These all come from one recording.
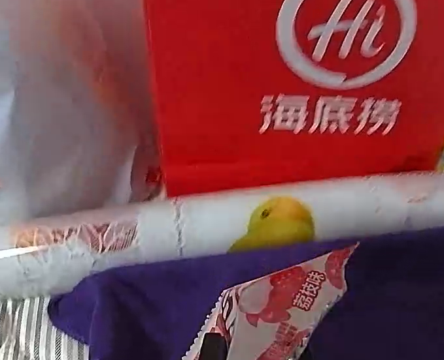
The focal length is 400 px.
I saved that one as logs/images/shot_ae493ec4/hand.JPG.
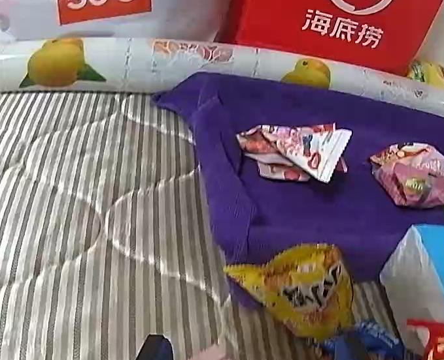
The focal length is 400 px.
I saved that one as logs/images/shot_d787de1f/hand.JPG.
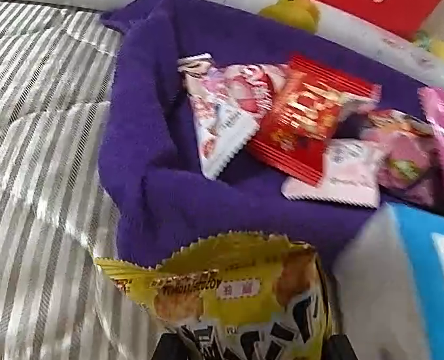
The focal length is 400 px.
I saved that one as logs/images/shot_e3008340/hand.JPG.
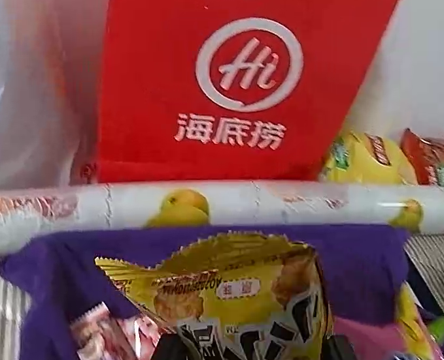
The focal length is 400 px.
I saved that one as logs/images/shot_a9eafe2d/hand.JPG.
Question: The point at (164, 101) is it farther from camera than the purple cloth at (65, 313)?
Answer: yes

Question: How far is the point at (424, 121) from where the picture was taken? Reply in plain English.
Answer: About 55.3 cm.

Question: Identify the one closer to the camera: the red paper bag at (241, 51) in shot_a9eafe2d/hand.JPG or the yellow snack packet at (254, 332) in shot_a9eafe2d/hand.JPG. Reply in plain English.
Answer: The closer one is the yellow snack packet.

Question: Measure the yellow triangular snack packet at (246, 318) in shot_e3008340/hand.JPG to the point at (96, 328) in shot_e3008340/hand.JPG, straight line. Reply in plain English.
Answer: Just about 9.3 cm.

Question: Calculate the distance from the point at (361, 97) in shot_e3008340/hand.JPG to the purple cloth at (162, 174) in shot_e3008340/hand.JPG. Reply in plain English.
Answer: About 12.8 cm apart.

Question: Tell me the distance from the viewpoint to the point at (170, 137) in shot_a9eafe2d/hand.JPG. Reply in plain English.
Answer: It's about 34.2 cm away.

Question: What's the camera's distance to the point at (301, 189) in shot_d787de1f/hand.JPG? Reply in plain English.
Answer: The depth is 32.4 cm.

